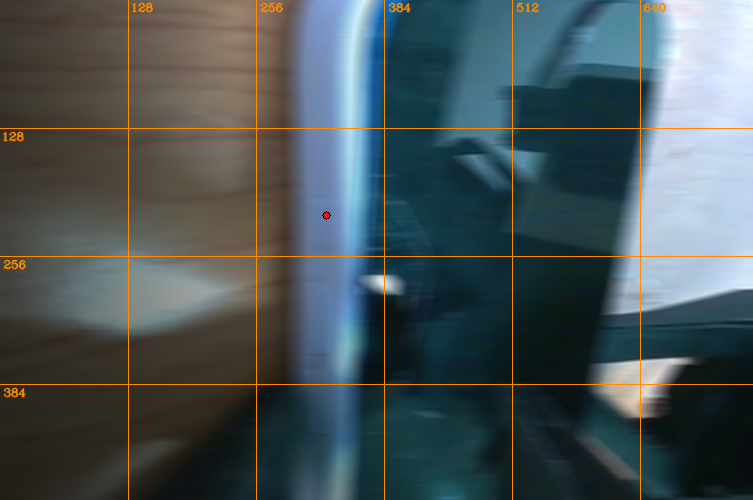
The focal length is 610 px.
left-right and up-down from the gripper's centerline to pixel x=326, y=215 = left 0.9 centimeters, up 3.6 centimeters
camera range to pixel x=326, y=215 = 8.1 centimeters
